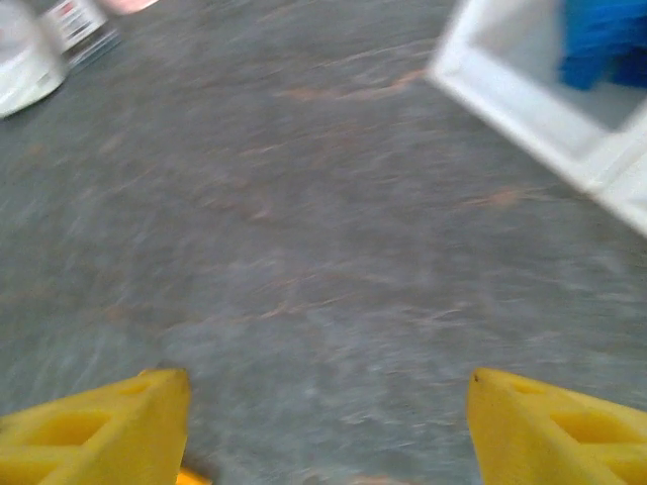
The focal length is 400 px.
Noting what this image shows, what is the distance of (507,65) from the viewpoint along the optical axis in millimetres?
269

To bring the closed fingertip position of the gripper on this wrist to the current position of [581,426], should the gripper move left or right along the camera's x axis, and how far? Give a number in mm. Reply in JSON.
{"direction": "right", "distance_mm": 46}

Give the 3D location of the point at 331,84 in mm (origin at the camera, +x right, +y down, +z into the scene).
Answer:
(3, -118, 300)

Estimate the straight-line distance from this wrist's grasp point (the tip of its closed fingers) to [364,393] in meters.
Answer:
0.140

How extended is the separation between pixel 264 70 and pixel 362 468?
0.289 meters

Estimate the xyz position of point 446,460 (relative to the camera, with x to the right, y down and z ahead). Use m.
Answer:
(0.061, 0.114, 0.203)

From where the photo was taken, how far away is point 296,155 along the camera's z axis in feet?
0.934

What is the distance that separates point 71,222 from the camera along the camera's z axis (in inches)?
12.07

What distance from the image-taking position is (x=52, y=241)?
0.304 metres

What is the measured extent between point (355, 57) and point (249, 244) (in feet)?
0.544

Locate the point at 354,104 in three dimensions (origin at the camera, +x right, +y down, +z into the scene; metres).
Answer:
(0.020, -0.099, 0.289)

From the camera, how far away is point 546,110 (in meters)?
0.211

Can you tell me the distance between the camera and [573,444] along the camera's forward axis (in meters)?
0.060

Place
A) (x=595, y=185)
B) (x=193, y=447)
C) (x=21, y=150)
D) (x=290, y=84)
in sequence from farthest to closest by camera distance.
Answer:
1. (x=21, y=150)
2. (x=290, y=84)
3. (x=193, y=447)
4. (x=595, y=185)

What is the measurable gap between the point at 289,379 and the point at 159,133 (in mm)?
220

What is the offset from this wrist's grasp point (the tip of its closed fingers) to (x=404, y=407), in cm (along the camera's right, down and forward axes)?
(4.2, 5.7, 12.2)

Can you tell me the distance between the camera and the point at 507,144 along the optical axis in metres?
0.254

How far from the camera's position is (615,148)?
19.1 centimetres

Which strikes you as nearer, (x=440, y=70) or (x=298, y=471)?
(x=298, y=471)

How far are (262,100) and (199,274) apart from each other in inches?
5.61

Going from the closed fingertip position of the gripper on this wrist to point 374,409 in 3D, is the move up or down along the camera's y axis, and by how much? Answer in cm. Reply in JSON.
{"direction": "down", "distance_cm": 5.9}

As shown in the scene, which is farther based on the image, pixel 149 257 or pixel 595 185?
pixel 149 257

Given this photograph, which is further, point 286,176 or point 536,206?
point 286,176

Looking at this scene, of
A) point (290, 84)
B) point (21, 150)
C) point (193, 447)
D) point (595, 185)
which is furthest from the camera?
point (21, 150)

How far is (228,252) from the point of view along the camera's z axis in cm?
26.9

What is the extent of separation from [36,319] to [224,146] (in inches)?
7.30

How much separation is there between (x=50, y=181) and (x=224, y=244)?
17.7cm
